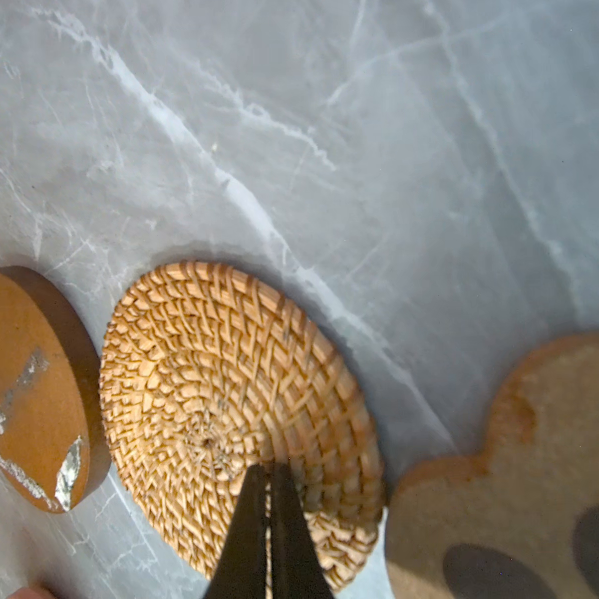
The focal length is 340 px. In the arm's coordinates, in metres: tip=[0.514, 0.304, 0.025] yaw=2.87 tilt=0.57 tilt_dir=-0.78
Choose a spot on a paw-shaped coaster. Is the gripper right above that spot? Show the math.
Paw-shaped coaster: pixel (593, 441)
Going straight down, the gripper lands at: (284, 462)
Gap right in the picture ≈ 0.065 m
Gap up in the picture ≈ 0.032 m
Picture right, in the arm's axes = (cos(yaw), sin(yaw)) = (cos(2.87), sin(2.87)) = (-0.963, 0.268)
Picture up, in the arm's axes = (-sin(yaw), cos(yaw)) = (-0.268, -0.963)
Move = gap right × picture right + gap up × picture up = 0.065 × (-0.963, 0.268) + 0.032 × (-0.268, -0.963) = (-0.071, -0.013) m
Goal = tip + move = (0.514, 0.304) + (-0.071, -0.013) = (0.443, 0.291) m
Length of the move = √((-0.071)² + (-0.013)²) = 0.072 m
Lined up (within 0.02 m)? 0.072 ≥ 0.02, so no
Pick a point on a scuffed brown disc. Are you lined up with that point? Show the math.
Scuffed brown disc: pixel (23, 383)
Going straight down, the gripper lands at: (284, 462)
Gap right in the picture ≈ -0.120 m
Gap up in the picture ≈ 0.002 m
Picture right, in the arm's axes = (cos(yaw), sin(yaw)) = (cos(2.87), sin(2.87)) = (-0.963, 0.268)
Picture up, in the arm's axes = (-sin(yaw), cos(yaw)) = (-0.268, -0.963)
Move = gap right × picture right + gap up × picture up = -0.120 × (-0.963, 0.268) + 0.002 × (-0.268, -0.963) = (0.115, -0.034) m
Goal = tip + move = (0.514, 0.304) + (0.115, -0.034) = (0.629, 0.270) m
Length of the move = √(0.115² + (-0.034)²) = 0.120 m
Lined up (within 0.02 m)? 0.120 ≥ 0.02, so no
